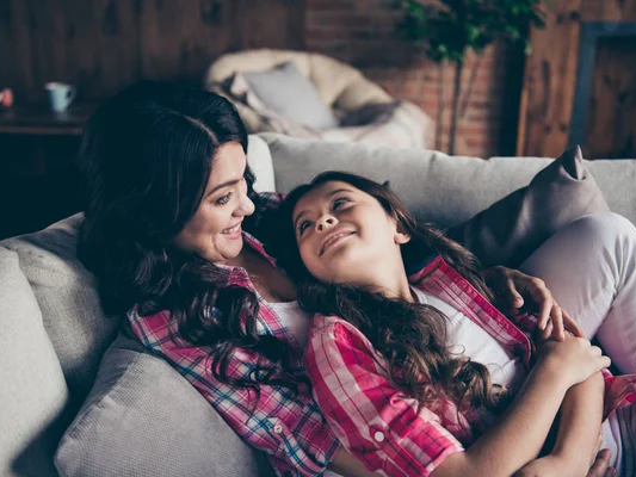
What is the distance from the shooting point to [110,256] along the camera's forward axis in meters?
1.09

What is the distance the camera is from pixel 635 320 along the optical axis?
4.23ft

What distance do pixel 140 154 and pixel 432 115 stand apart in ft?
11.0

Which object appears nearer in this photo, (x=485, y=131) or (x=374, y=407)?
(x=374, y=407)

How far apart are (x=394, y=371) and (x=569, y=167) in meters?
0.77

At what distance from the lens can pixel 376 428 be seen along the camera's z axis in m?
0.88

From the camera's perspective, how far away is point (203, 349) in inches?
39.7

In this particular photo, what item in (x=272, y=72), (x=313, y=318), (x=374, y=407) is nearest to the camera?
(x=374, y=407)

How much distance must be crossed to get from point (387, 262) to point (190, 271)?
0.38 metres

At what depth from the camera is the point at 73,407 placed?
102 centimetres

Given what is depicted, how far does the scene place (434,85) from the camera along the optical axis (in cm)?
406

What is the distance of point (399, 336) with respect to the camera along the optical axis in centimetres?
104

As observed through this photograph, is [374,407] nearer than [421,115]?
Yes

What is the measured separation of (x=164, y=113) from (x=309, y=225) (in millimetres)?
359

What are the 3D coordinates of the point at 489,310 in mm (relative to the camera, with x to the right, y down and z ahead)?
(334, 140, 1210)

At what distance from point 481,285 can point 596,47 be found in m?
3.32

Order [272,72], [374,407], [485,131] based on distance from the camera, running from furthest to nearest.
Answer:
[485,131], [272,72], [374,407]

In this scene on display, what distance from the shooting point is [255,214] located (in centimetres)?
141

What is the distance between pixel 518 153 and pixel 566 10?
0.90m

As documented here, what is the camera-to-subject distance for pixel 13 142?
4020mm

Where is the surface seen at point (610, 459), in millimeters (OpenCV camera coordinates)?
(525, 397, 1114)

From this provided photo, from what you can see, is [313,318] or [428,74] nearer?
[313,318]

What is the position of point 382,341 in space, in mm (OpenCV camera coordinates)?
(107, 171, 1036)
